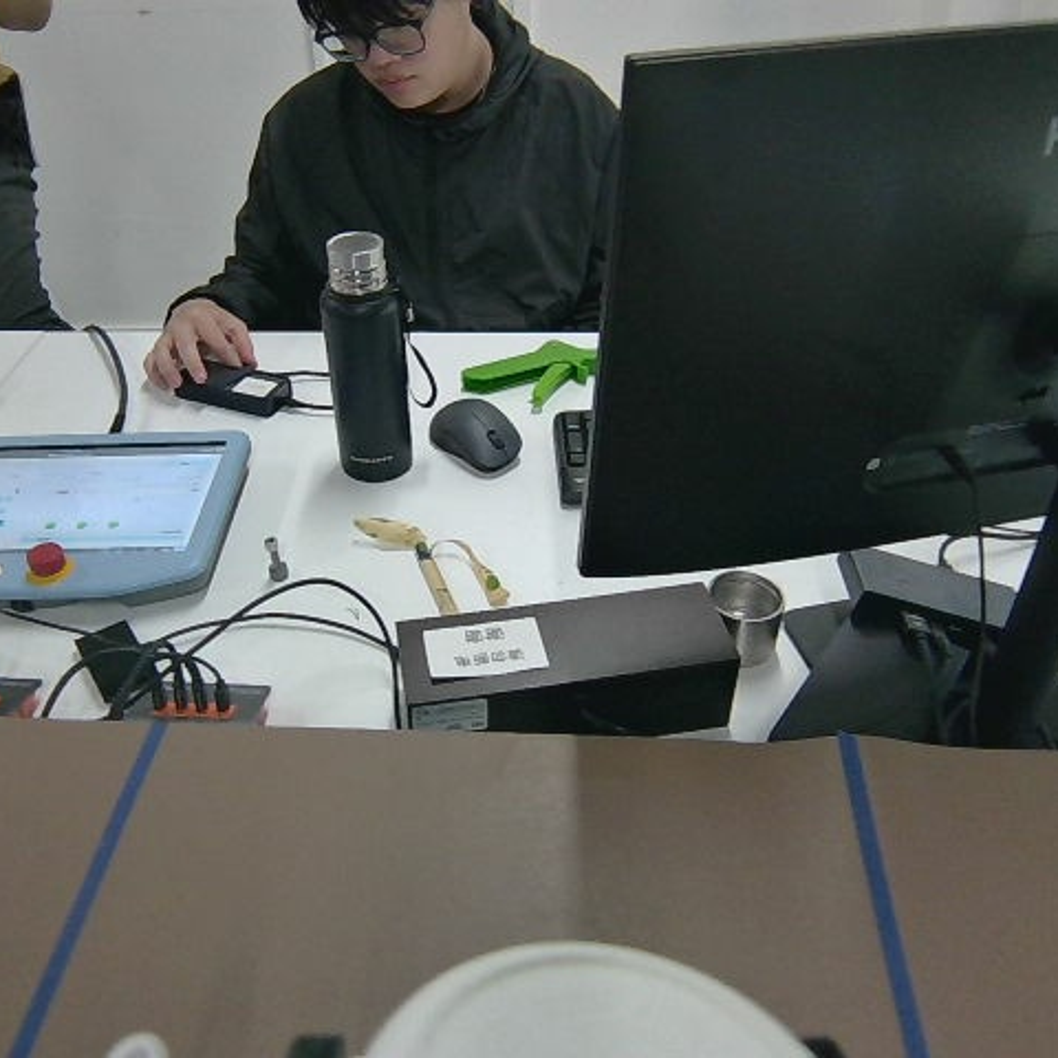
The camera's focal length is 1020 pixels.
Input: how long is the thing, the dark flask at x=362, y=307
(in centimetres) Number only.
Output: 22.8
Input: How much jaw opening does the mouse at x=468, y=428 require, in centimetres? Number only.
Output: 6.3
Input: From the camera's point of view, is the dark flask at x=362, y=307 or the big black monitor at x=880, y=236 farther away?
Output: dark flask
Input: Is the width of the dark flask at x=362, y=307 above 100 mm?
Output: No.
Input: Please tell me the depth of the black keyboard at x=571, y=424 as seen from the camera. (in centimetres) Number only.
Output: 100.6
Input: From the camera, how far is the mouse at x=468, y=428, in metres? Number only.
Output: 0.985
